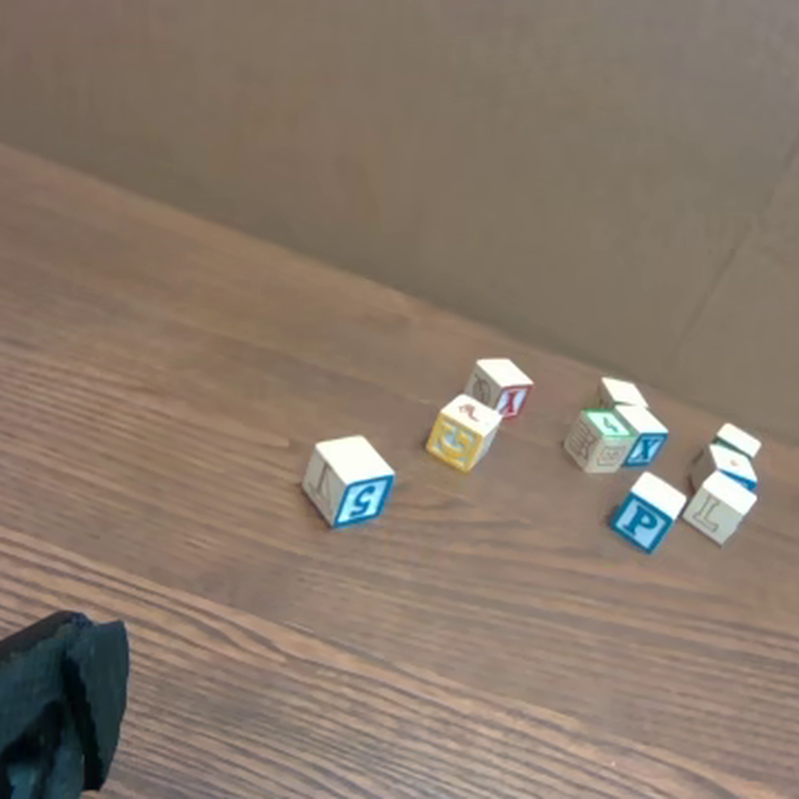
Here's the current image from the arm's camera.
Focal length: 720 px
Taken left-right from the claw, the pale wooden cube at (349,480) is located 5.0 cm left.
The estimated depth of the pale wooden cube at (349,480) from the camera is 34.0 cm.
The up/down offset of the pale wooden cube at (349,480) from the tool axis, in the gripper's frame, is 11.1 cm down.
